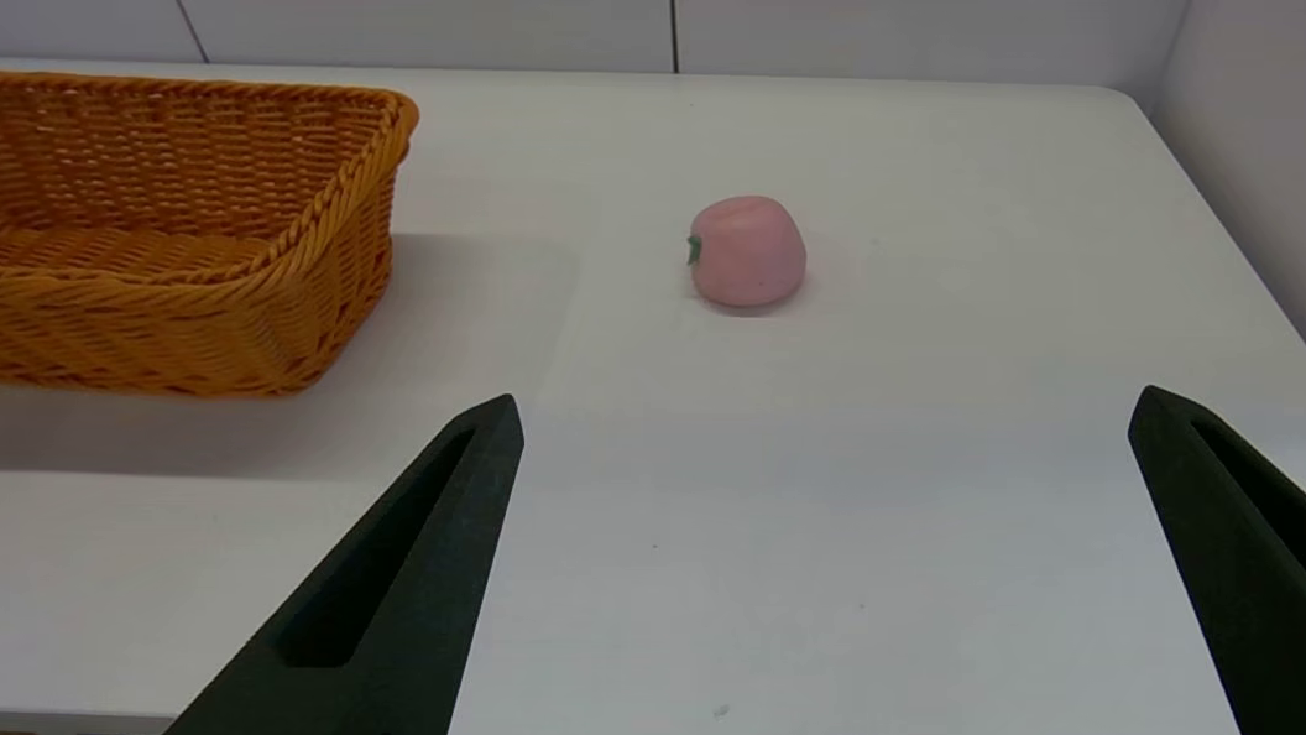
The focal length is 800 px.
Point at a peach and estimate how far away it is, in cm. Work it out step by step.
Location: (748, 251)
Edges: (688, 261), (804, 246)
Span in pixels = √((804 - 688)² + (261 - 246)²) = 117 px
True span ≈ 6.1 cm
Distance = focal length · true span / span in pixels = 800 · 6.1 / 117 = 41.7 cm
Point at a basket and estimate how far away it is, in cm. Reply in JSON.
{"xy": [170, 223], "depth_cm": 45.4}
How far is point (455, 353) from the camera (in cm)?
39.2
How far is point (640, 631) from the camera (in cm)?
28.3
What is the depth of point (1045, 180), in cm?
52.7
